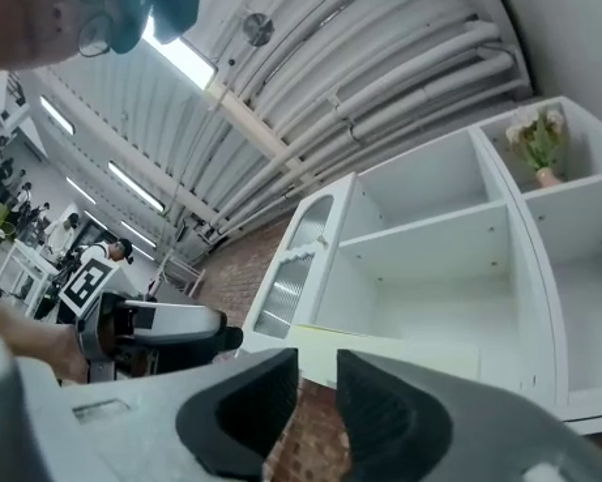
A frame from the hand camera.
Give the depth of the point at (239, 116) relative to the camera. Answer: Its depth is about 1546 mm.
How far does the camera sit from the point at (332, 401)? Answer: It's 544 mm away.
How far is the point at (317, 273) from where the picture was taken? Answer: It's roughly 483 mm from the lens.
If I'm looking through this camera, how far away is the point at (351, 306)? Answer: That's 508 mm.
I'm trying to figure out how much farther back the point at (370, 196) is than the point at (385, 256). Any idea? Answer: Approximately 251 mm.
For this image, determine the depth of the point at (354, 288). Answer: Its depth is about 534 mm.
